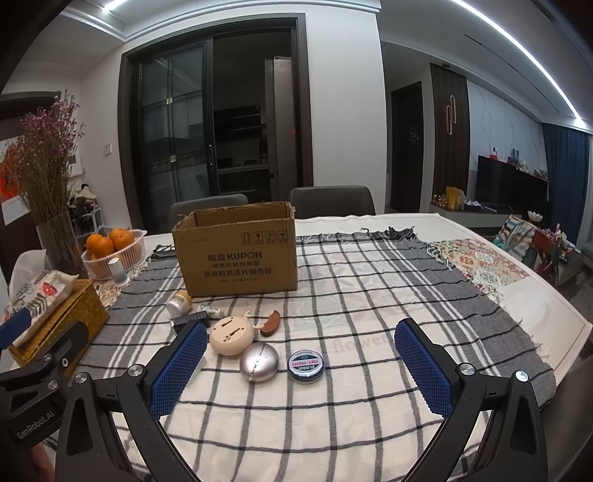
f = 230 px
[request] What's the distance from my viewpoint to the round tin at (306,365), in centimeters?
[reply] 27.2
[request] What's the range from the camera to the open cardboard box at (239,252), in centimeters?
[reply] 40.1
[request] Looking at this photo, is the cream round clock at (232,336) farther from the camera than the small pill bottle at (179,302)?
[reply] no
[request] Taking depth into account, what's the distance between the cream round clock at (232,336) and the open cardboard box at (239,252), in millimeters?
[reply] 155
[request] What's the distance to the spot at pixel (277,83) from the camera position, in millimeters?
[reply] 1461
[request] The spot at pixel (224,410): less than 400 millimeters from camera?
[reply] yes
